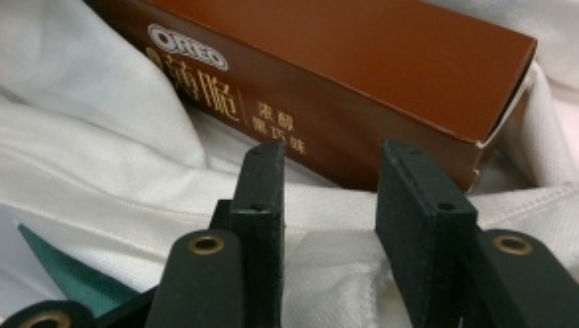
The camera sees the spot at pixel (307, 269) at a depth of 91 millimetres.
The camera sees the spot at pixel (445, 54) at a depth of 103 millimetres.
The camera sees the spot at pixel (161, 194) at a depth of 133 millimetres.
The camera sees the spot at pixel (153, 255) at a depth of 99 millimetres.
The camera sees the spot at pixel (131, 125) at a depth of 158 millimetres.
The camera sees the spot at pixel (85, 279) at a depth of 115 millimetres.
